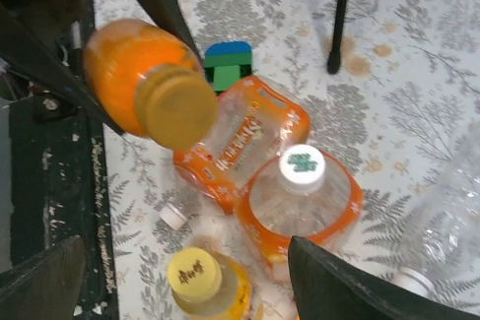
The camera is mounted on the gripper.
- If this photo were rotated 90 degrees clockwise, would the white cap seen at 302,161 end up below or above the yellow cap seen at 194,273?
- below
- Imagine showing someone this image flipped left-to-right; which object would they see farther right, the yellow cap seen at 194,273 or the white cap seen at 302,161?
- the yellow cap
